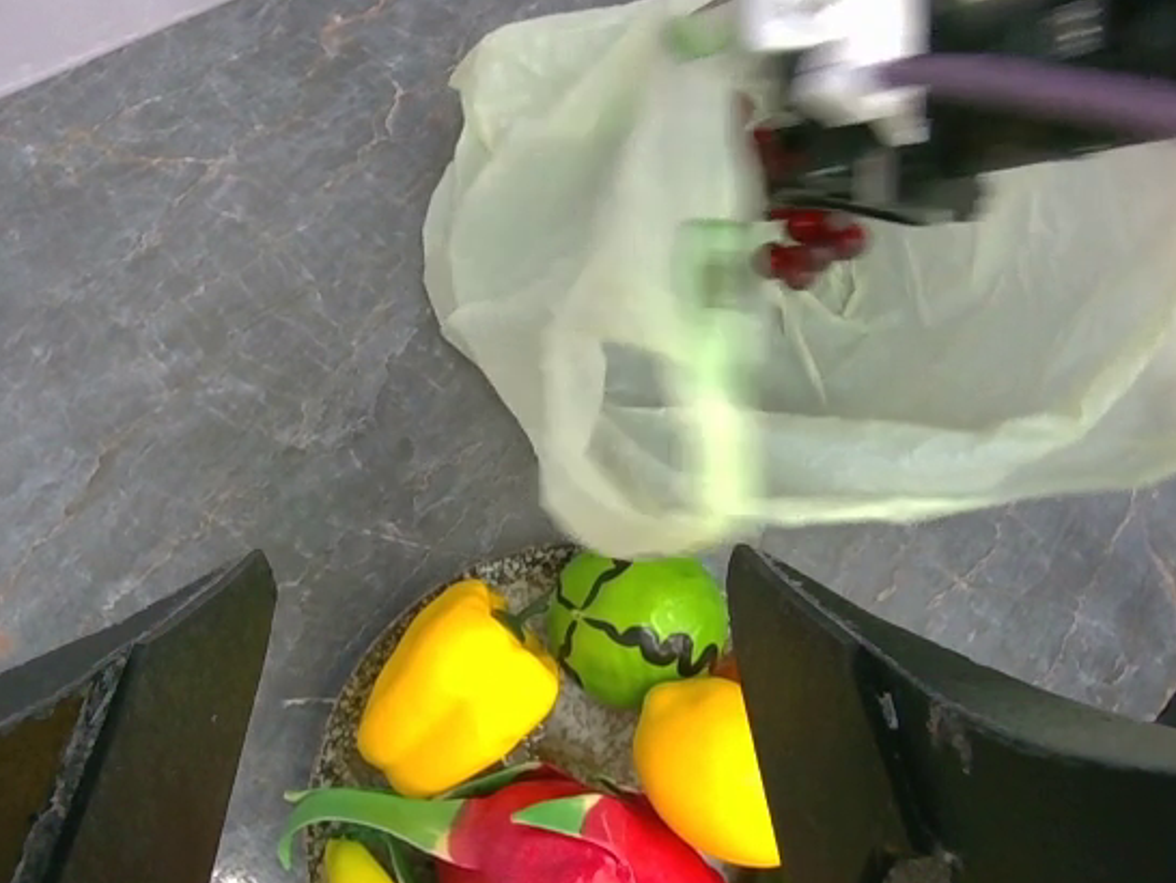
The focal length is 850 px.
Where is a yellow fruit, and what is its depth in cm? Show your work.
Pixel: (694, 744)
Opposite edges: (677, 680), (718, 859)
Apparent size = √((718 − 677)² + (859 − 680)²) = 184 px
True size ≈ 7.0 cm
Depth = focal length × true size ÷ apparent size = 850 × 7.0 ÷ 184 = 32.3 cm
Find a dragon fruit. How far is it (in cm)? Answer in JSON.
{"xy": [565, 881], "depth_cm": 31.6}
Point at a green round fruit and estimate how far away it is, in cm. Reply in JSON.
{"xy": [632, 625], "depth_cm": 36.3}
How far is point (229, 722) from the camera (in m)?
0.125
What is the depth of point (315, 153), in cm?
50.3
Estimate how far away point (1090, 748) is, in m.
0.064
